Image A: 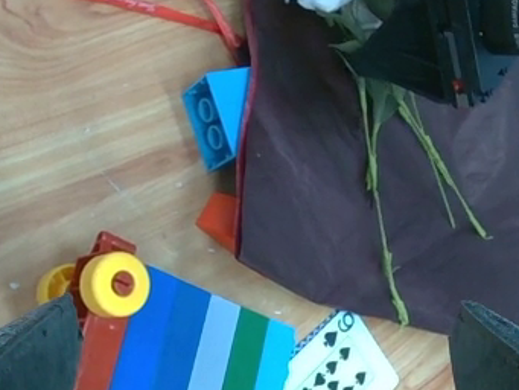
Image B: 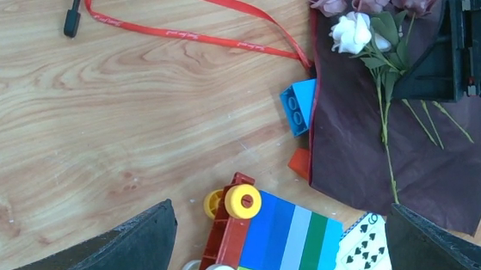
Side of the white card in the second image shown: right.
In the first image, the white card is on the right.
